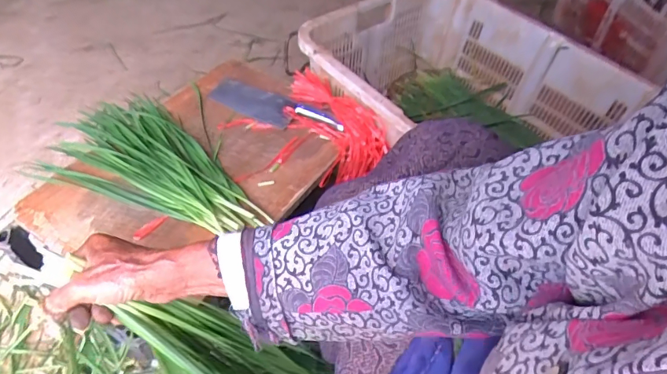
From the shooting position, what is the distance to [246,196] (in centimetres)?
71.2

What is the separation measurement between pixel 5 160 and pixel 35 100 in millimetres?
259

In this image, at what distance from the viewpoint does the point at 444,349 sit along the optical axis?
37.7 cm

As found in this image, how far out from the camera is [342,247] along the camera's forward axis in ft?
1.180

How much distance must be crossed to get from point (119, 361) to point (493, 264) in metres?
0.581

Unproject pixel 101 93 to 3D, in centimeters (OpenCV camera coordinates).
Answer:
(-73.1, -29.3, 138.6)

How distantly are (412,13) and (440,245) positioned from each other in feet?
3.117

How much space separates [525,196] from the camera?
29.0cm

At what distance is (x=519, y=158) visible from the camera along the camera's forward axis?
0.314 m

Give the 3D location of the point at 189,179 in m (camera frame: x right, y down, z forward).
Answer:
(-0.228, -0.012, 0.697)

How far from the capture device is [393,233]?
14.26 inches

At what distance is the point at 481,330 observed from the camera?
346 millimetres

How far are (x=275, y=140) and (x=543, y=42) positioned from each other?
2.205ft

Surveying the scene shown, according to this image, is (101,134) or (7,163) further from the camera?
(7,163)

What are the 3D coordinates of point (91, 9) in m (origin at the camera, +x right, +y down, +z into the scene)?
(-0.839, -0.618, 1.530)

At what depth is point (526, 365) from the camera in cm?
25.1

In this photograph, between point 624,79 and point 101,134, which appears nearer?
point 101,134

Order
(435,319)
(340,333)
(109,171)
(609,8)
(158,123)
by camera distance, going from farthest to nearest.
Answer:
(609,8) > (158,123) > (109,171) > (340,333) > (435,319)

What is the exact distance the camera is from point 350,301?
13.96 inches

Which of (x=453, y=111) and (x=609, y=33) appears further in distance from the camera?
(x=609, y=33)

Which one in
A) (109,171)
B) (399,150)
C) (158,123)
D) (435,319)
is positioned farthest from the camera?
(158,123)

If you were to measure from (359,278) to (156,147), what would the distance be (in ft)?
1.726

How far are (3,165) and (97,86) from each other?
38.9 cm
